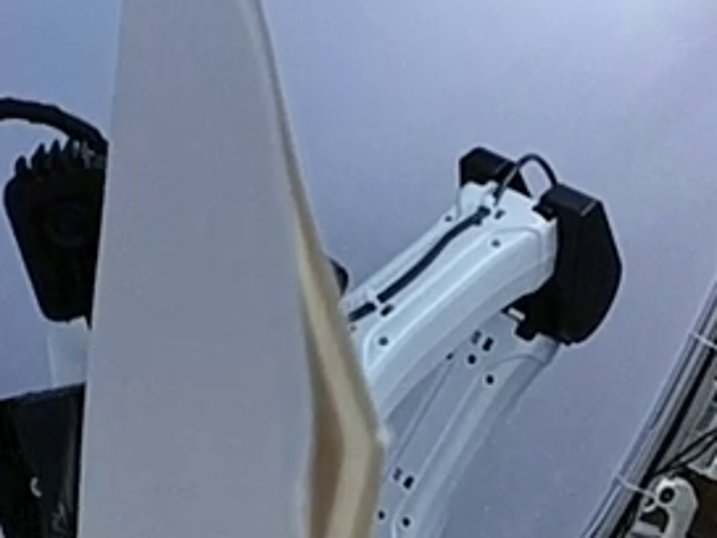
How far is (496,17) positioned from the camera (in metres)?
0.78

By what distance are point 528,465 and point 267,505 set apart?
2.649ft

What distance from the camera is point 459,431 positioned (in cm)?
59.2

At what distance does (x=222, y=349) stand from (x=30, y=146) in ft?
2.45

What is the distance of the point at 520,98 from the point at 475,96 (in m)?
0.04

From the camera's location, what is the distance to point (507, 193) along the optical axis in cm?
54.8

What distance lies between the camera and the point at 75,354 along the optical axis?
0.30m

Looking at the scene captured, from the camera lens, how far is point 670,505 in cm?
130.4

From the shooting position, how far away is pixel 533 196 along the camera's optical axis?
56.1 cm

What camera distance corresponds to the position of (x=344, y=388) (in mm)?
80

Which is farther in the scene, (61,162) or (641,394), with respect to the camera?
(641,394)

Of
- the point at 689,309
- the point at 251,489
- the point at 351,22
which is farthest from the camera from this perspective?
the point at 689,309

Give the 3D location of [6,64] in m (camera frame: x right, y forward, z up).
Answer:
(-0.309, 0.767, 0.179)

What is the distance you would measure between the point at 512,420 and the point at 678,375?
164mm

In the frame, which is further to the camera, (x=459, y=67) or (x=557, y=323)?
(x=459, y=67)

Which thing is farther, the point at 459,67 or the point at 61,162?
the point at 459,67

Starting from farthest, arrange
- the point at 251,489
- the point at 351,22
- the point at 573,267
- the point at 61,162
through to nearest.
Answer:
1. the point at 351,22
2. the point at 573,267
3. the point at 61,162
4. the point at 251,489

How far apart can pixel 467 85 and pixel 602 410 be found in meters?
0.33

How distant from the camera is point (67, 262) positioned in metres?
0.27

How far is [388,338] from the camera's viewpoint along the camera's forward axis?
47.3cm

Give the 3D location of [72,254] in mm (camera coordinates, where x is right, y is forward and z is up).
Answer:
(-86, 273, 4)

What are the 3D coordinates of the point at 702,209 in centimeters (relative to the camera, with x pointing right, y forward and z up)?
(31.8, 82.1, 5.1)

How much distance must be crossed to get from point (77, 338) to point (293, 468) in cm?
22.6
